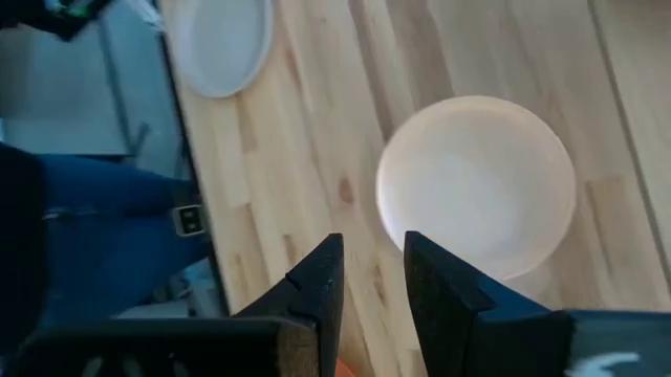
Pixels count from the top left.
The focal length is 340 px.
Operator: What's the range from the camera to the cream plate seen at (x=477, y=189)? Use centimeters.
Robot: 35.2 cm.
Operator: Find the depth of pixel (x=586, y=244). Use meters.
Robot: 0.313 m.
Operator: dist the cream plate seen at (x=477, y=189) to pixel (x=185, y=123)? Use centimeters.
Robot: 45.5 cm.
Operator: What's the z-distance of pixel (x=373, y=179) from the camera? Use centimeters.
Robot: 40.6 cm.
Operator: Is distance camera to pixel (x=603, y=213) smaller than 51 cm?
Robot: Yes.
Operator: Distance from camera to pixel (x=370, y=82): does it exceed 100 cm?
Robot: No.
